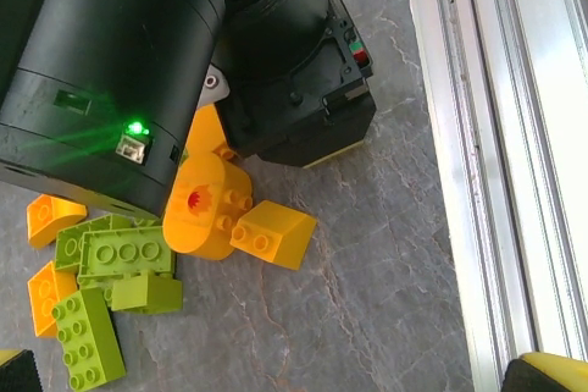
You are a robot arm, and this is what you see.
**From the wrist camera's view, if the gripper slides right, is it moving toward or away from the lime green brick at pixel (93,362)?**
away from

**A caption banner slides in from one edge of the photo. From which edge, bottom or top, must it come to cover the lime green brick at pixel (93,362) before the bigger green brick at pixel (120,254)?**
bottom

